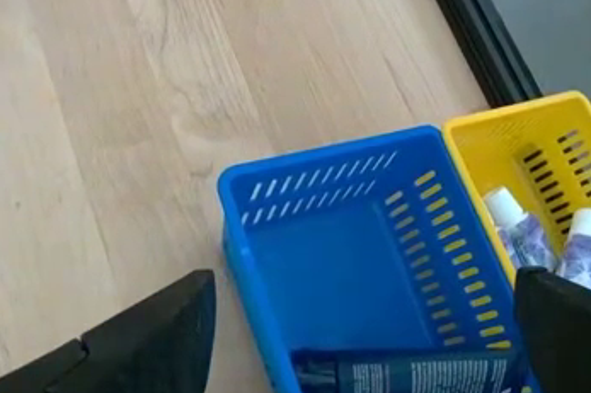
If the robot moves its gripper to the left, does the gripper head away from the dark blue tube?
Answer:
yes
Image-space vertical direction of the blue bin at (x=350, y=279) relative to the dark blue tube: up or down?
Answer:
up
